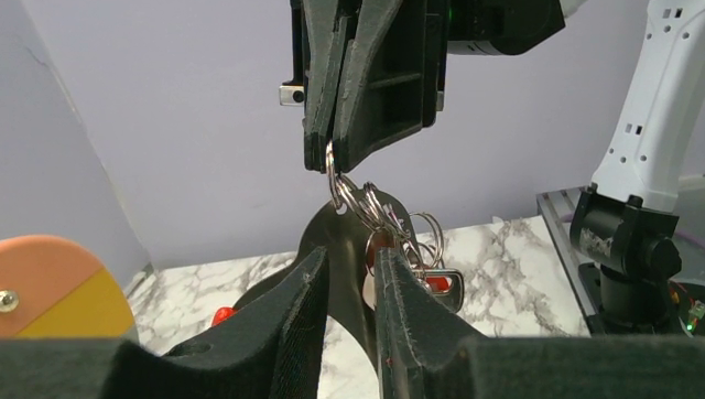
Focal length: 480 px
**Looking at this photo, is point 446,190 farther from the camera than point 322,84?
(A) No (B) Yes**
(B) Yes

